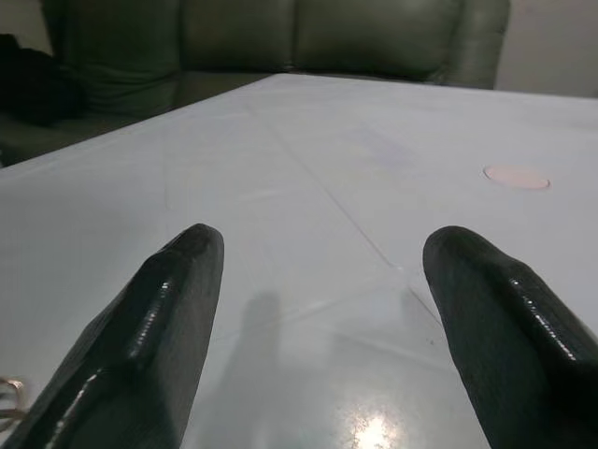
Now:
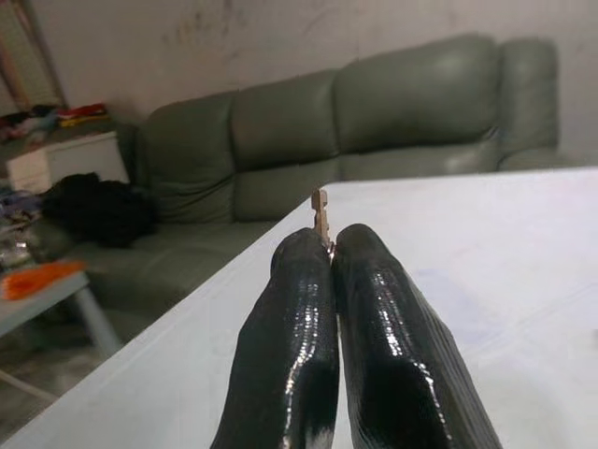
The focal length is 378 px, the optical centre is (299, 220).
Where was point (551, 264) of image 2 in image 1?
[473, 139]
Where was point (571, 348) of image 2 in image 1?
[477, 179]
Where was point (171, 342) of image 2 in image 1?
[127, 151]
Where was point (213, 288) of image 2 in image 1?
[168, 125]
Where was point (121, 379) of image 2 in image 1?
[77, 167]
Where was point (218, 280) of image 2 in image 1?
[172, 121]
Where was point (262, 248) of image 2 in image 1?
[217, 106]
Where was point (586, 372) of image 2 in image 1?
[485, 190]
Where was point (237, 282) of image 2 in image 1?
[193, 124]
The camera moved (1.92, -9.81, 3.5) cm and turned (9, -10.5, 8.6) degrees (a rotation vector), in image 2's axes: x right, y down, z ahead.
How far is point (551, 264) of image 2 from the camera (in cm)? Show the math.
In image 1: (473, 139)
Lens distortion: small
Without the rotation = (473, 139) rotated by (-9, 10.5, -8.6) degrees = (548, 162)
Shift in y = 162 − 264 = -102 px
Pixels from centre = 162 − 220 = -58 px
Depth = (focal length × move down − pixels from centre × move ahead) ÷ shift = (378 × (-9.81) − (-58) × 3.5) ÷ (-102) = (-3708.18 − (-203)) ÷ (-102) = -3505.18 ÷ (-102) = 34.4 cm
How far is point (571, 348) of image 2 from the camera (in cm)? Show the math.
In image 1: (477, 179)
Lens distortion: small
Without the rotation = (477, 179) rotated by (-9, 10.5, -8.6) degrees = (563, 203)
Shift in y = 203 − 348 = -145 px
Pixels from centre = 203 − 220 = -17 px
Depth = (focal length × move down − pixels from centre × move ahead) ÷ shift = (378 × (-9.81) − (-17) × 3.5) ÷ (-145) = (-3708.18 − (-59.5)) ÷ (-145) = -3648.68 ÷ (-145) = 25.2 cm
